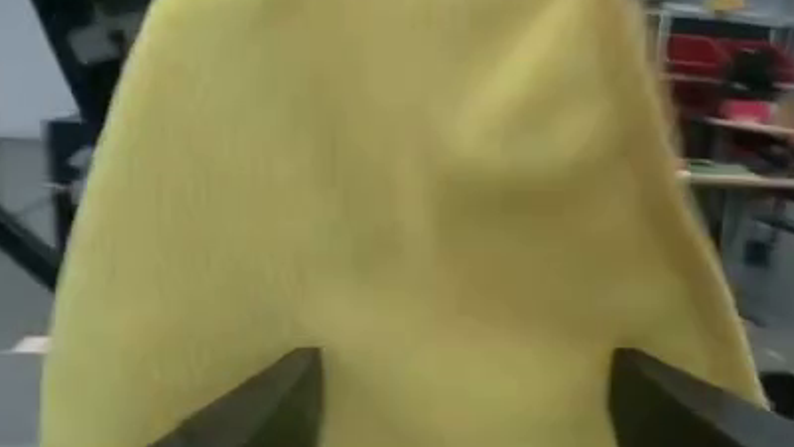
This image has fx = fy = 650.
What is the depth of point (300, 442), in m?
0.089
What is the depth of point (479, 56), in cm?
11.3
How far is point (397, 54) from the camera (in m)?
0.113
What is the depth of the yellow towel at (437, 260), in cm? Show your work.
Actual size ≈ 10.8 cm
Opposite edges: (68, 260), (711, 260)
Size in the image = 711 - 68 = 643 px
Distance = focal length * actual size / size in the image = 650 * 10.8 / 643 = 10.9 cm
